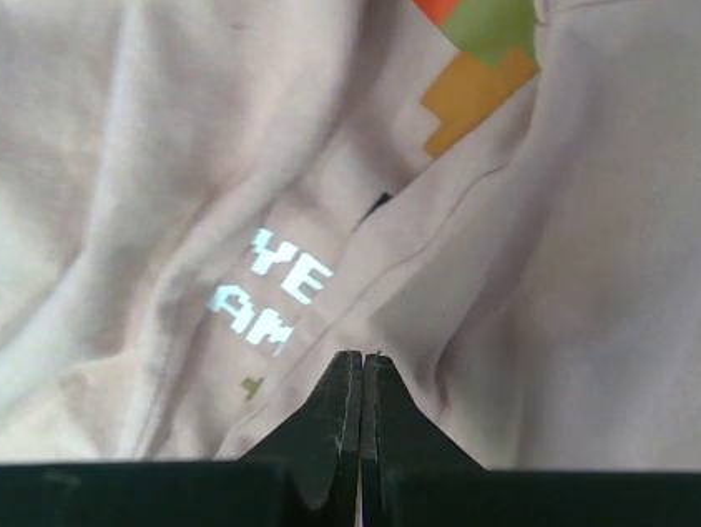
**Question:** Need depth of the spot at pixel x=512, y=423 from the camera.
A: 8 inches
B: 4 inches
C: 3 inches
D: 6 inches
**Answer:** D

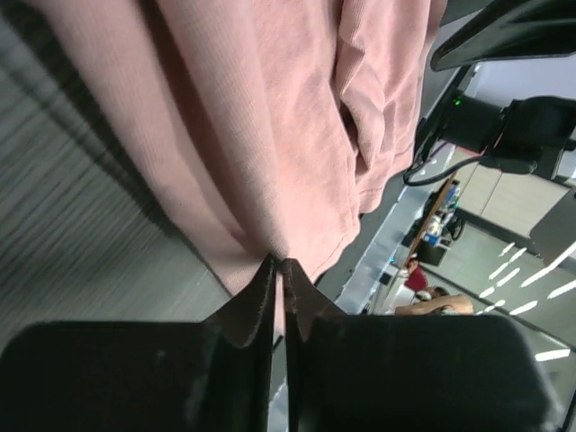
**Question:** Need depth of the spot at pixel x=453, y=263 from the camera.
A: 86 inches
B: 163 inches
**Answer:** B

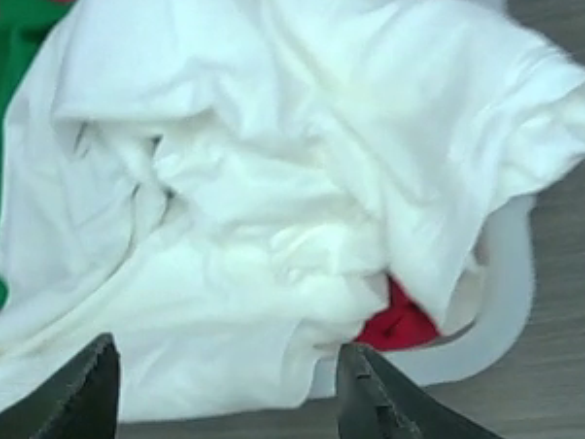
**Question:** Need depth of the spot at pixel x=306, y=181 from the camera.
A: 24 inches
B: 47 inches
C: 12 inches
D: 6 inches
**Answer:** C

